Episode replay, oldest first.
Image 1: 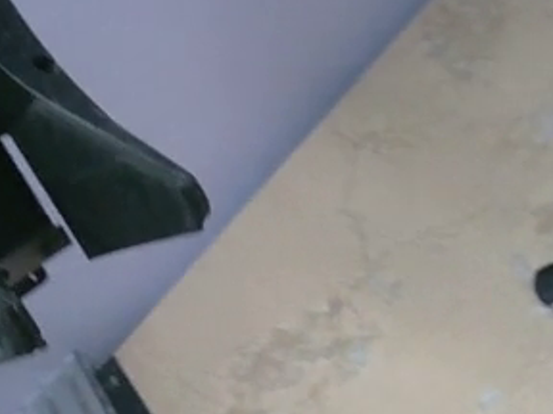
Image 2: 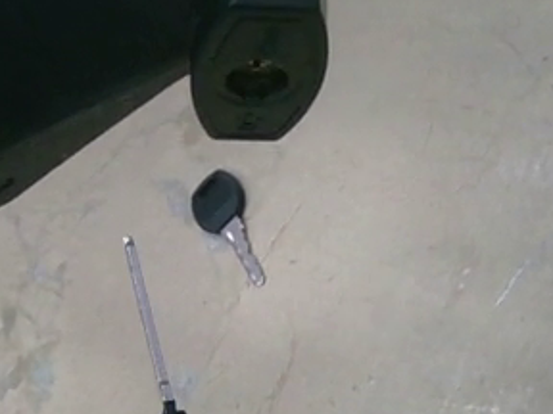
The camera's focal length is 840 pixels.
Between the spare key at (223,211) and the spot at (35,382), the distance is 15.1 centimetres.
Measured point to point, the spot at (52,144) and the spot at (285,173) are 20.0 centimetres apart.
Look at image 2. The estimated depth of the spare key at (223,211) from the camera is 37.8 centimetres.
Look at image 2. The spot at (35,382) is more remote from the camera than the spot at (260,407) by 10.1 centimetres.
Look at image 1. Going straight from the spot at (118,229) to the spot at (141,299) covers 54.3 centimetres.
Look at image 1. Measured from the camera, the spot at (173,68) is 72.7 centimetres away.
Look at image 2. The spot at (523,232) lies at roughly 28.9 centimetres from the camera.
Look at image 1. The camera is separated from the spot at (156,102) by 72.9 centimetres.
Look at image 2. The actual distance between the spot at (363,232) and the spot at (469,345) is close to 6.6 centimetres.
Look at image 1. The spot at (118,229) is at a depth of 25.3 centimetres.
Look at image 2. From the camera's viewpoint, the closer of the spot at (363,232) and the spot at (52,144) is the spot at (52,144).
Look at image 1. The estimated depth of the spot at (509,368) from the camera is 50.1 centimetres.
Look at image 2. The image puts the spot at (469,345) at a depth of 28.7 centimetres.
